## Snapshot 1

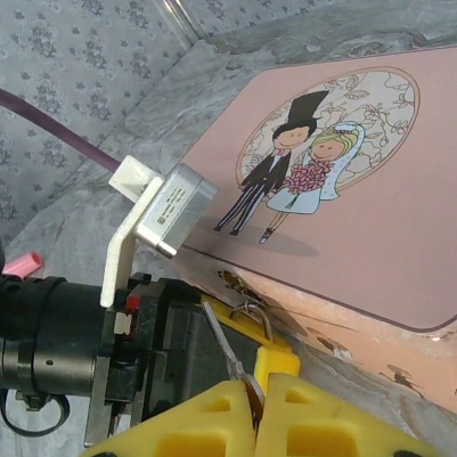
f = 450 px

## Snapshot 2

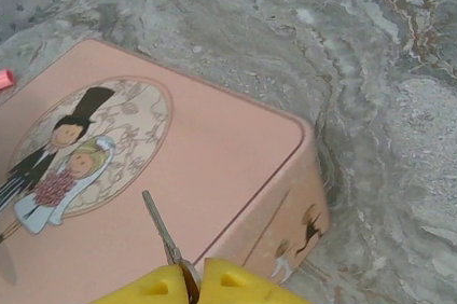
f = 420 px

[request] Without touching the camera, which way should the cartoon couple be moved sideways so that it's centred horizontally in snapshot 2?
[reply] Right
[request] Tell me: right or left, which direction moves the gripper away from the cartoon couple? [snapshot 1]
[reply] Left
